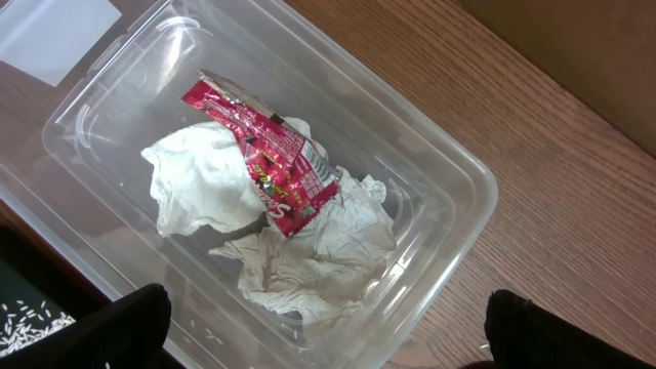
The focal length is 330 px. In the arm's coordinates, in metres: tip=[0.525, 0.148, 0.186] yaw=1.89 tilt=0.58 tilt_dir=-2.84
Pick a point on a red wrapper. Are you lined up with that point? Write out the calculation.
Red wrapper: at (294, 177)
Where the gripper would land: (324, 255)
Offset right in the image ≈ -0.023 m
Offset up in the image ≈ 0.058 m
Image right, in the arm's axes = (cos(yaw), sin(yaw)) = (cos(1.89), sin(1.89)) = (-0.314, 0.949)
Image up, in the arm's axes = (-sin(yaw), cos(yaw)) = (-0.949, -0.314)
Move = offset right × image right + offset up × image up = -0.023 × (-0.314, 0.949) + 0.058 × (-0.949, -0.314) = (-0.048, -0.040) m
Goal = tip + move = (0.525, 0.148) + (-0.048, -0.040) = (0.477, 0.108) m
Distance to move = √((-0.048)² + (-0.040)²) = 0.062 m
Lined up (within 0.02 m)? 0.062 ≥ 0.02, so no
